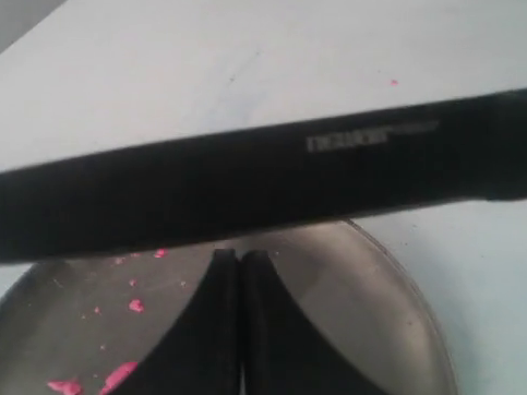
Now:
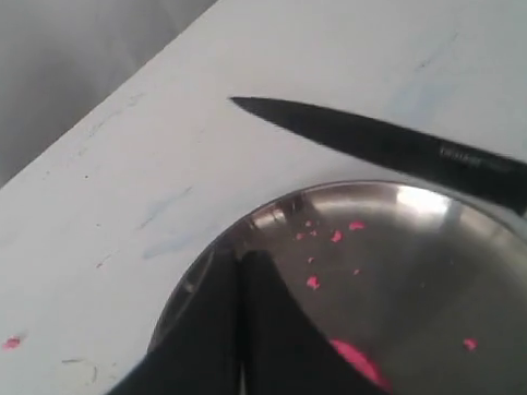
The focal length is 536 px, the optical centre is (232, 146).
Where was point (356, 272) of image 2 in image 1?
[182, 284]
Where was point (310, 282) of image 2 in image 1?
[132, 306]
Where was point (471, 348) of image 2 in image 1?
hidden
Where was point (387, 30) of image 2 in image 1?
[194, 51]
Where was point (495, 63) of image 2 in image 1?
[293, 70]
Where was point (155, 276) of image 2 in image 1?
out of view
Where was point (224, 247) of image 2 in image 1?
[29, 288]
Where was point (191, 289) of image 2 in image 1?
out of view
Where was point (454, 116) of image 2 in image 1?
[263, 119]
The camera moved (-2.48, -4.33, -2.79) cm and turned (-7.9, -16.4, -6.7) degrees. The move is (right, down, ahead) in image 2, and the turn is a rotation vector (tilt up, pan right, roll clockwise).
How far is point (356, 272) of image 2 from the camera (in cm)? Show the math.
Same point in image 1: (182, 284)
Lens distortion: small
With the camera's turn undone = (182, 284) rotated by (7.9, 16.4, 6.7) degrees = (325, 210)
Disparity in y = 210 - 272 = -62 px
Pixels from centre = 210 - 146 = 64 px
Depth = (focal length × move down - pixels from centre × move ahead) / disparity = (536 × (-4.33) - 64 × (-2.79)) / (-62) = (-2320.88 - (-178.56)) / (-62) = -2142.32 / (-62) = 34.6 cm
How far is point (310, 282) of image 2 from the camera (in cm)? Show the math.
Same point in image 1: (132, 306)
Lens distortion: small
With the camera's turn undone = (132, 306) rotated by (7.9, 16.4, 6.7) degrees = (274, 223)
Disparity in y = 223 - 282 = -59 px
Pixels from centre = 223 - 146 = 77 px
Depth = (focal length × move down - pixels from centre × move ahead) / disparity = (536 × (-4.33) - 77 × (-2.79)) / (-59) = (-2320.88 - (-214.83)) / (-59) = -2106.05 / (-59) = 35.7 cm
